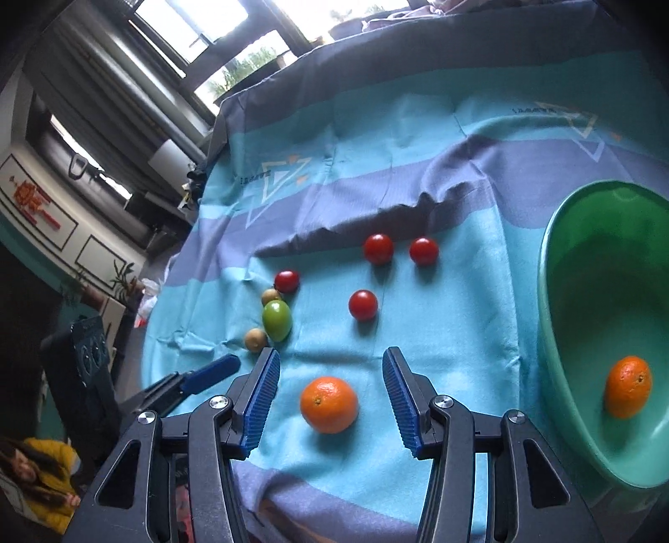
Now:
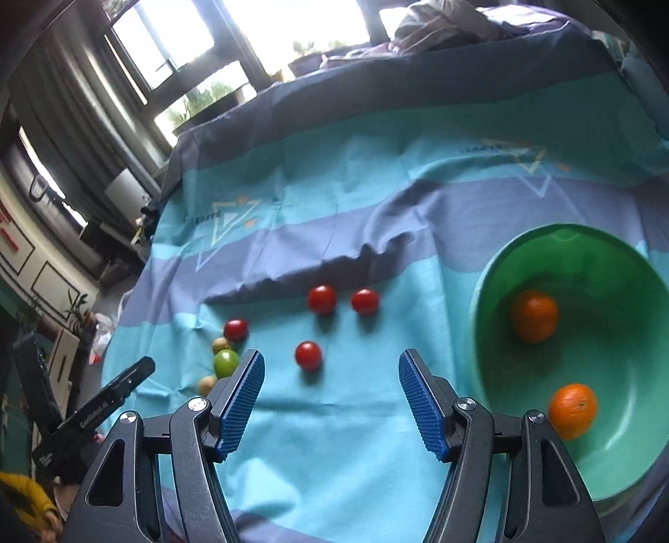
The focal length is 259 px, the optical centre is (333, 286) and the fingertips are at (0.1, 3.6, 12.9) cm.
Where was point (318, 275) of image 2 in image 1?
[375, 224]
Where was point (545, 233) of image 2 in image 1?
[606, 189]
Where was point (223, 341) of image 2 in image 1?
[273, 292]
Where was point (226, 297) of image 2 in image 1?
[278, 248]
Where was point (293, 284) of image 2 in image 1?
[348, 233]
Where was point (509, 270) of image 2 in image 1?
[571, 224]
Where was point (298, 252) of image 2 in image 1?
[353, 204]
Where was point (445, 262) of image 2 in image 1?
[505, 216]
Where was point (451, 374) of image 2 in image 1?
[515, 327]
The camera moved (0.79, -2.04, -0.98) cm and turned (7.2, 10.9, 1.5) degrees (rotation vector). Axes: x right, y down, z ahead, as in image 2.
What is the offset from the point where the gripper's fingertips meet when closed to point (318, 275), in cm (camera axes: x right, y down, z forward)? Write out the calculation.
In image 1: (375, 224)
Lens distortion: too large to triangulate
Estimated depth ≈ 28.7 cm
Right of the camera = (x − centre x) × depth ÷ focal length = (318 − 333) × 28.7 ÷ 259 = -1.7 cm
Down from the camera = (y − centre y) × depth ÷ focal length = (275 − 286) × 28.7 ÷ 259 = -1.2 cm
Offset = (right, down, depth) − fingertips = (-1.7, -1.2, 28.7) − (0.1, 3.6, 12.9) = (-1.8, -4.8, 15.8) cm
Between the fingers? no
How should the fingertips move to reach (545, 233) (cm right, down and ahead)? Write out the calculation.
In image 1: (606, 189)
Lens distortion: too large to triangulate
Estimated depth ≈ 15.3 cm
Right of the camera ≈ 17.1 cm
Down from the camera ≈ -4.3 cm
Offset = (right, down, depth) − fingertips = (17.1, -4.3, 15.3) − (0.1, 3.6, 12.9) = (17.0, -7.9, 2.4) cm
Between the fingers? no
